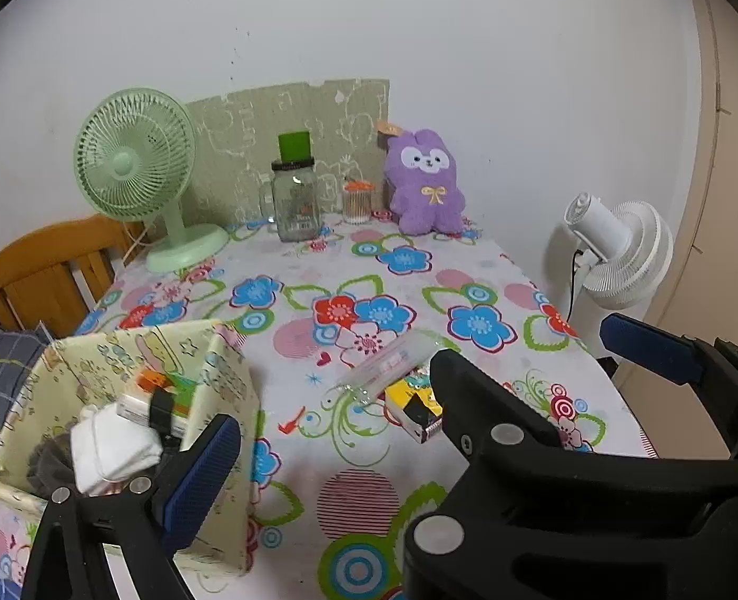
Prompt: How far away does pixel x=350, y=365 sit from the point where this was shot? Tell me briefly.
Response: 30.7 cm or so.

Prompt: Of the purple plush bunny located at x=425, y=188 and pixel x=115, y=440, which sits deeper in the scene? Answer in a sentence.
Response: The purple plush bunny located at x=425, y=188 is more distant.

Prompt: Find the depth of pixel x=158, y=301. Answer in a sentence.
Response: That's 41.2 cm.

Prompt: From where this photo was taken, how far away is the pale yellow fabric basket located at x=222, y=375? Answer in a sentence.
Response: It's roughly 18.4 cm from the lens.

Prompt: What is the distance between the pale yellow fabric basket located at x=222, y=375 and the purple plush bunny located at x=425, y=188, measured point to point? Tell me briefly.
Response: Estimated: 46.6 cm.

